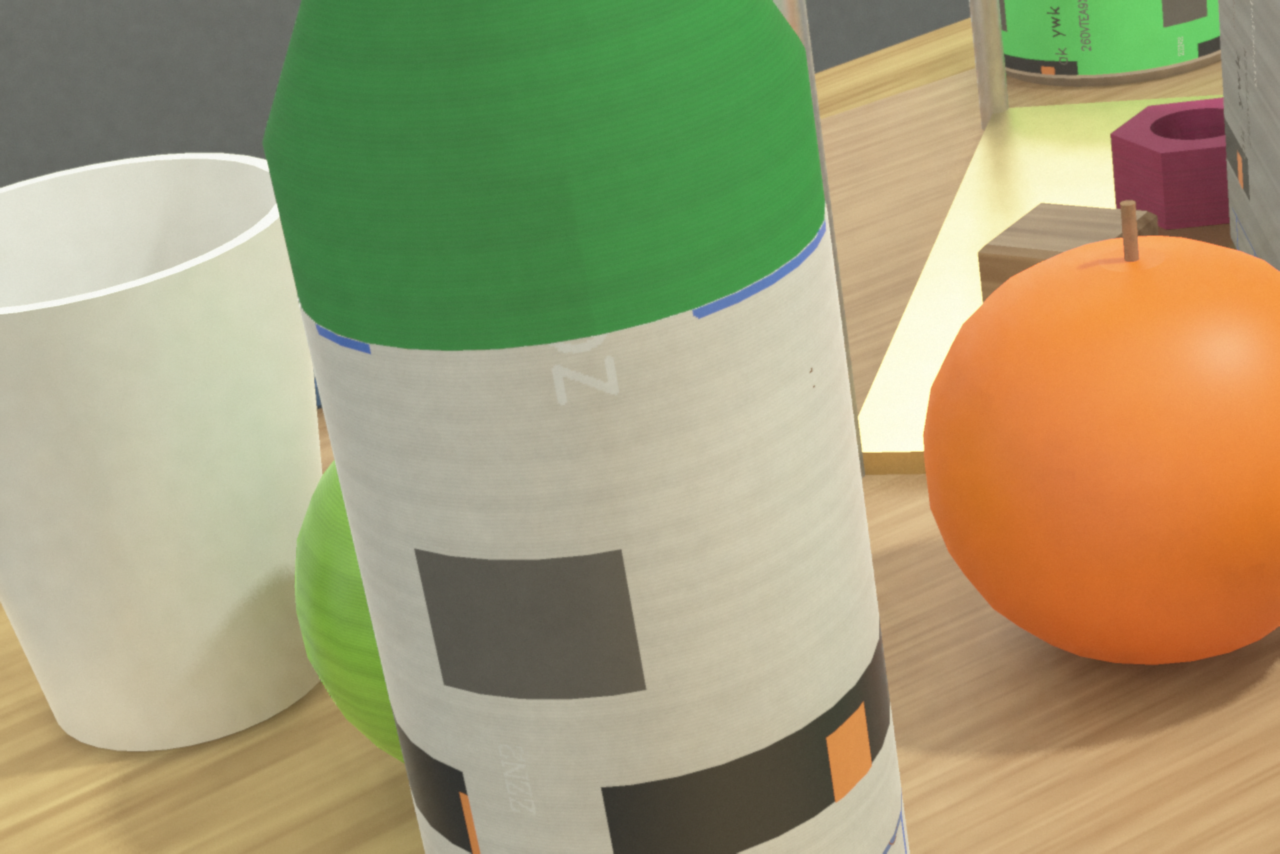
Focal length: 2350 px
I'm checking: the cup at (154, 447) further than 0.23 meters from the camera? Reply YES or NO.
YES
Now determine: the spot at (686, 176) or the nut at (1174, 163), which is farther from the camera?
the nut at (1174, 163)
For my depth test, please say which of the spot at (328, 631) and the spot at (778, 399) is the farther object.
the spot at (328, 631)
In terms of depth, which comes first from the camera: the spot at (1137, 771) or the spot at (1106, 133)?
the spot at (1137, 771)
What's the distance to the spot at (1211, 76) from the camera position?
roughly 0.710 meters
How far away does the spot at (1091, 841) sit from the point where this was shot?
roughly 0.372 meters
